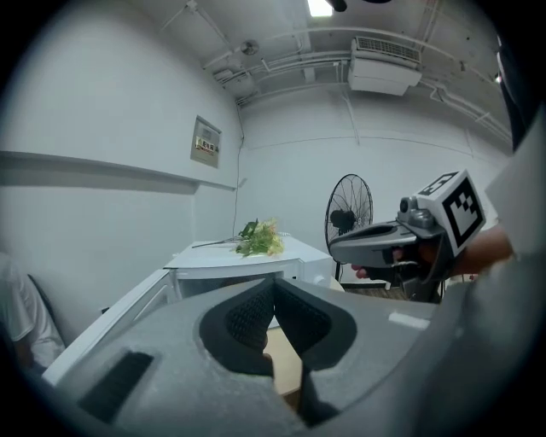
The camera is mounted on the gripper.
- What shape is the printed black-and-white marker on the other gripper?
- Square
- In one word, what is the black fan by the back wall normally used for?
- Cooling
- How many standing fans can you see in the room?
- One fan
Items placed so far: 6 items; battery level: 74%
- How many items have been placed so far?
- 6 items
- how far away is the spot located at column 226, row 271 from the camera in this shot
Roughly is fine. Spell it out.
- Thirty centimetres
